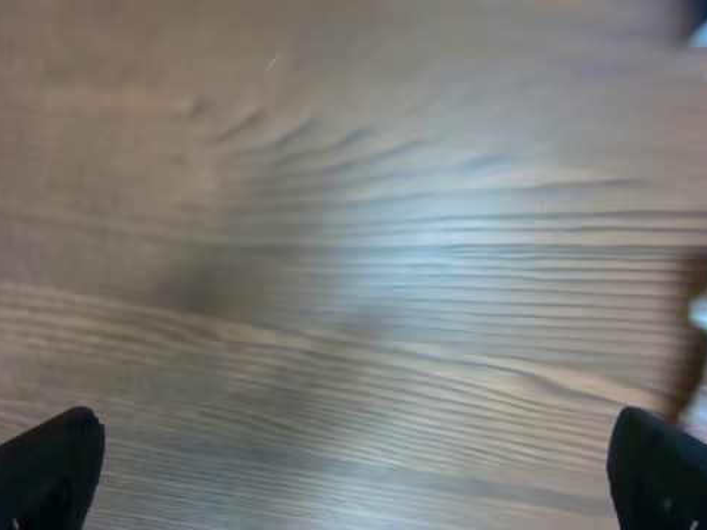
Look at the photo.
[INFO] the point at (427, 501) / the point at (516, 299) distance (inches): 5.1
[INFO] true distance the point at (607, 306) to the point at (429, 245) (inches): 4.4
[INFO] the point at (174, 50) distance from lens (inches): 10.7
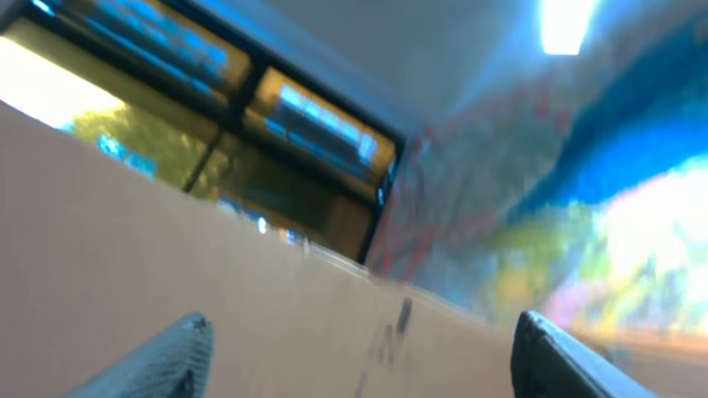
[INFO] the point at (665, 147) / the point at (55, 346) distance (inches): 73.2
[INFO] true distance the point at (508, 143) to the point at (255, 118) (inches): 69.3
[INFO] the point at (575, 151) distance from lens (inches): 70.9
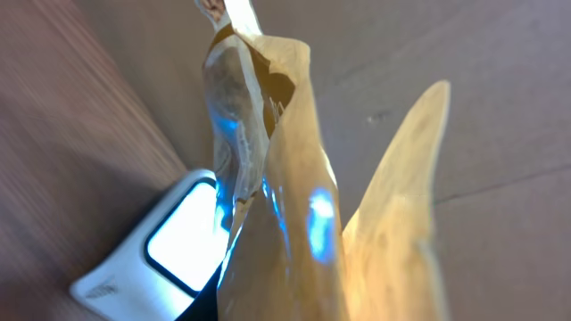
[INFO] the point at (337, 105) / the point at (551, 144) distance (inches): 6.6
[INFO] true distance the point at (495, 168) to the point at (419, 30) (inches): 5.1
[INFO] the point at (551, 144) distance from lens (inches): 8.6
